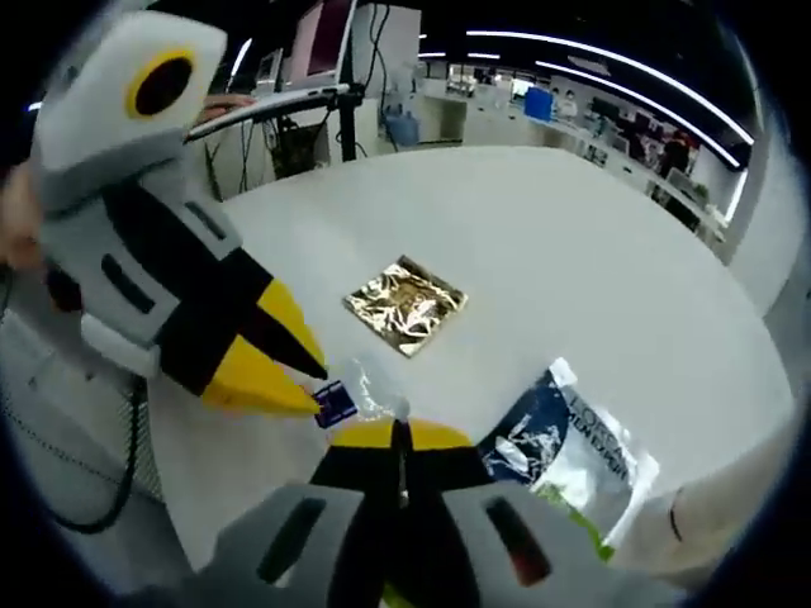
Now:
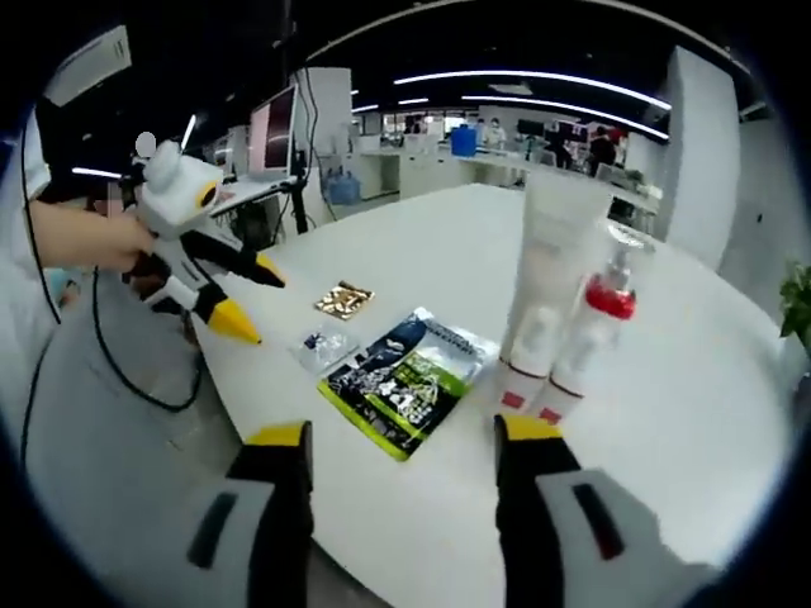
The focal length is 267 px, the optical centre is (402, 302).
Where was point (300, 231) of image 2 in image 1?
[346, 159]
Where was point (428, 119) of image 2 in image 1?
[496, 77]
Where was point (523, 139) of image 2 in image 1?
[595, 119]
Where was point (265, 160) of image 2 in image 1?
[309, 67]
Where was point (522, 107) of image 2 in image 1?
[597, 87]
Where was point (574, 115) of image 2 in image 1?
[650, 110]
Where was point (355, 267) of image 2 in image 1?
[429, 232]
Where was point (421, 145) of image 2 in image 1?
[491, 97]
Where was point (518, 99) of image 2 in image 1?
[596, 78]
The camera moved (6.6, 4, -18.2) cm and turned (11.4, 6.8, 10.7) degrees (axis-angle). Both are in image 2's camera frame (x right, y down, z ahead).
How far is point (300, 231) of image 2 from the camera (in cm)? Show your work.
In image 1: (346, 159)
Lens distortion: too large to triangulate
Depth by eye: about 78.6 cm
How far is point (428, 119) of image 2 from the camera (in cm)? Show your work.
In image 1: (496, 77)
Lens distortion: too large to triangulate
Depth by eye: about 461.3 cm
